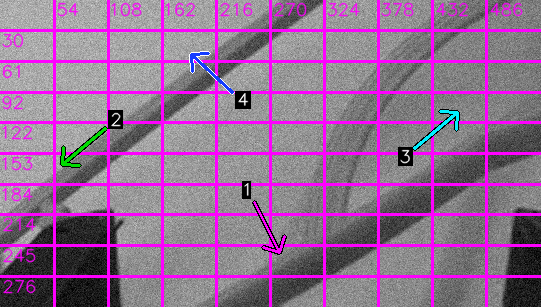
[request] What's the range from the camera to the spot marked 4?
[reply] 30.8 centimetres.
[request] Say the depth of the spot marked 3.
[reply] 23.5 centimetres.
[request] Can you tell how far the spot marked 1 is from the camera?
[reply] 21.4 centimetres.
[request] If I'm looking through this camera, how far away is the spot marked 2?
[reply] 28.0 centimetres.
